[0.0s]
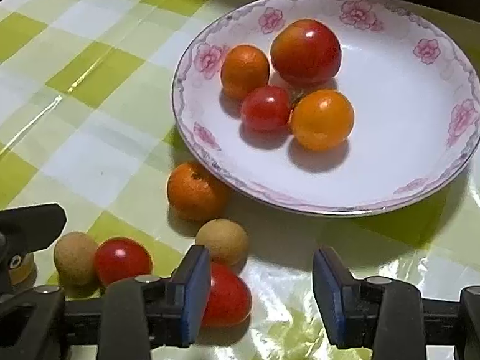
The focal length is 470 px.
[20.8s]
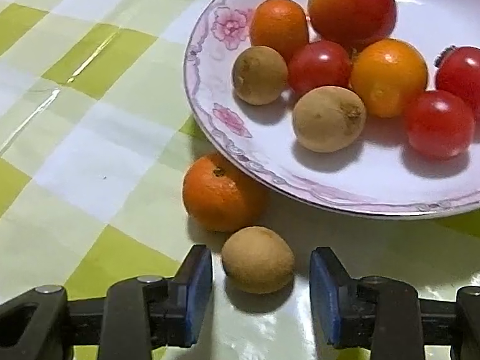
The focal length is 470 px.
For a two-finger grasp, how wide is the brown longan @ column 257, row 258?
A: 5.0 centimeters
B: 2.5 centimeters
B
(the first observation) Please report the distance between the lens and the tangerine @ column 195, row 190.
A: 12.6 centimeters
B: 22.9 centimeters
B
